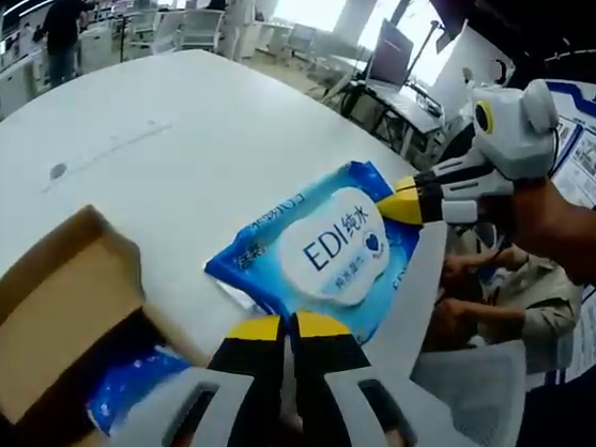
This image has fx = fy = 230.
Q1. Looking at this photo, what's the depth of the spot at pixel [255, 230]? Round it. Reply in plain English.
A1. 13 centimeters from the camera.

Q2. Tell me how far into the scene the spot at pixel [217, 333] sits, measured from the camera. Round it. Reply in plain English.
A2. Around 20 centimeters.

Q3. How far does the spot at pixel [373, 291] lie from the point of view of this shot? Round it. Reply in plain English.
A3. About 16 centimeters.

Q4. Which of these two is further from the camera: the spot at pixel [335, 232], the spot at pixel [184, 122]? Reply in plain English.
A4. The more distant is the spot at pixel [184, 122].

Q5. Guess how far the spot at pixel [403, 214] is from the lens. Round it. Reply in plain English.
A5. Depth: 18 centimeters.

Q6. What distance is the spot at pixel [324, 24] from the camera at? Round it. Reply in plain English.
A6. Around 302 centimeters.

